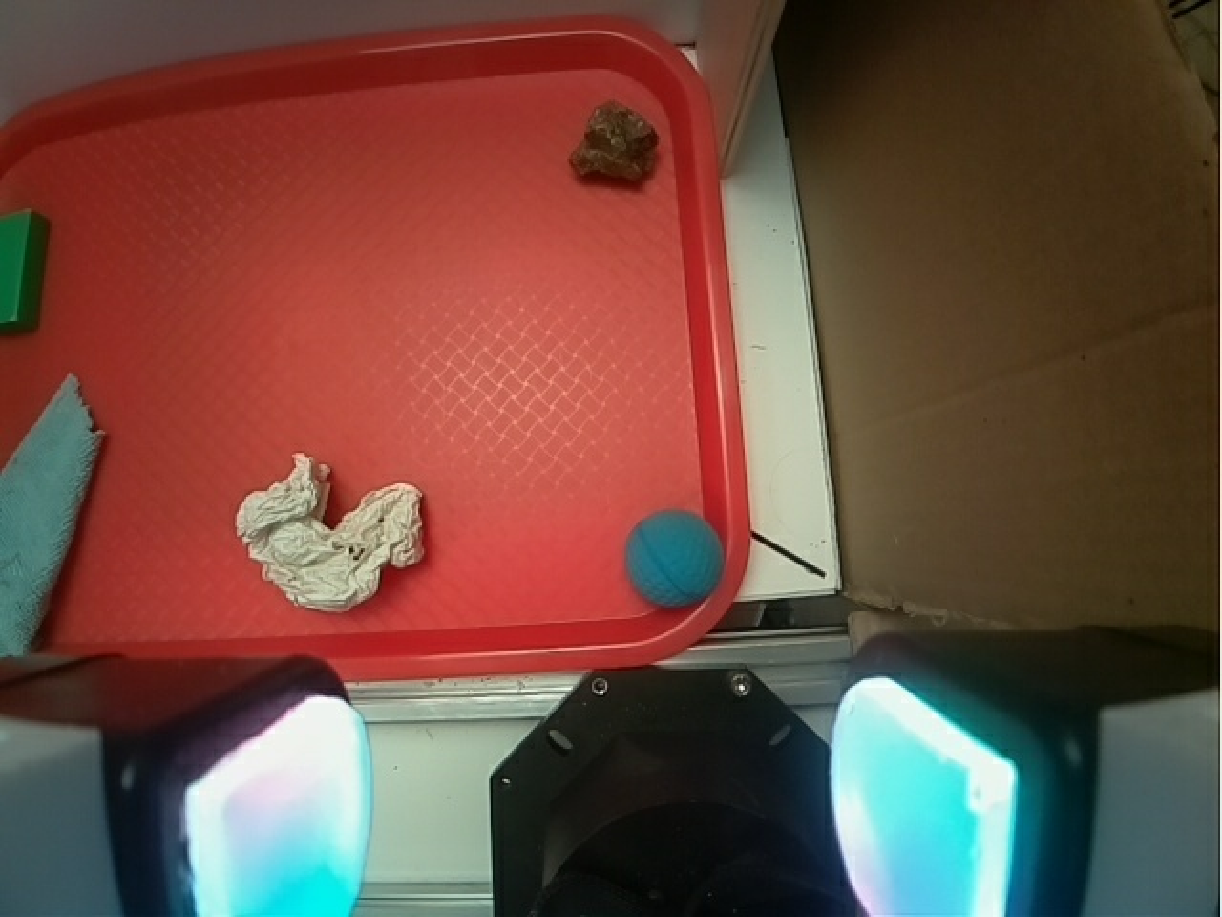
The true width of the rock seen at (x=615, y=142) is 4 centimeters.
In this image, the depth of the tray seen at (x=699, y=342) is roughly 29 centimeters.
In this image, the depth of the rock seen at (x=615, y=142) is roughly 29 centimeters.
